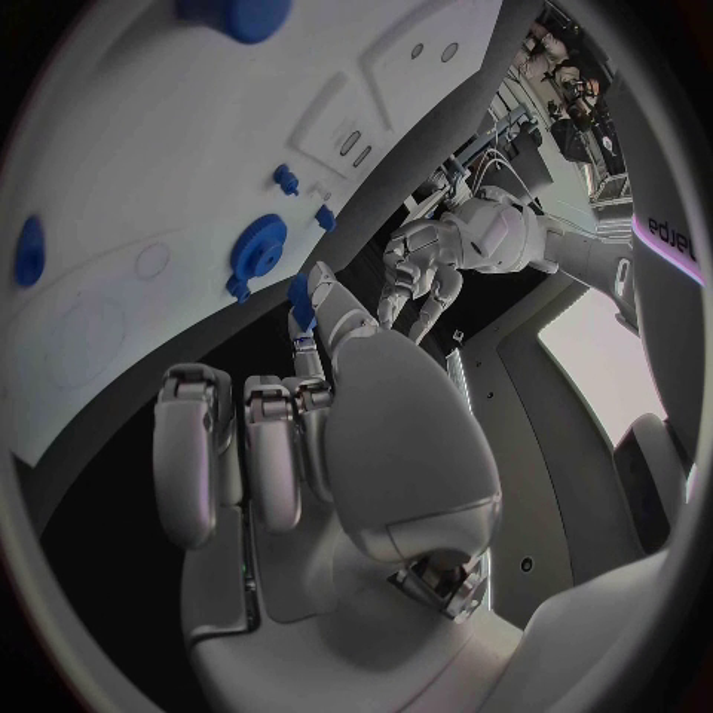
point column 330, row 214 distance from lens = 21 cm.
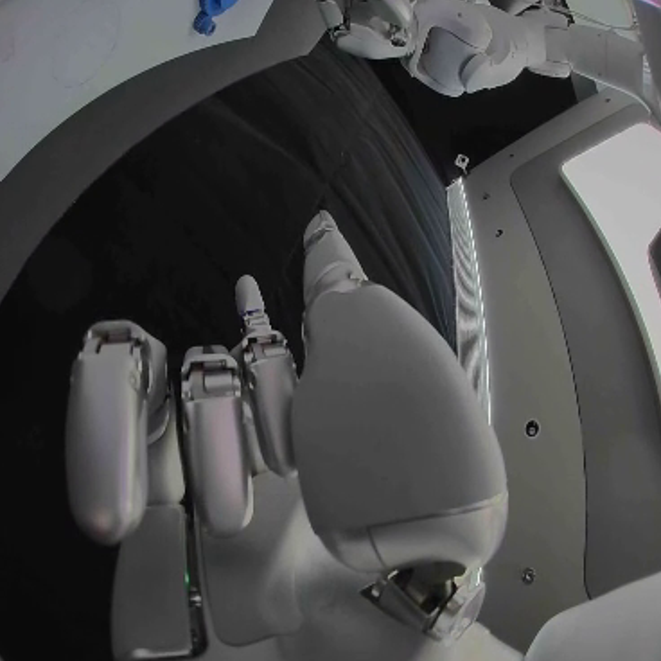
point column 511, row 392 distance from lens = 125 cm.
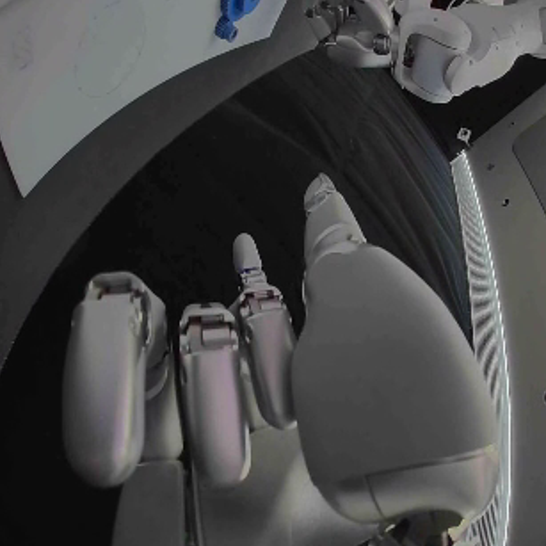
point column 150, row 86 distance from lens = 20 cm.
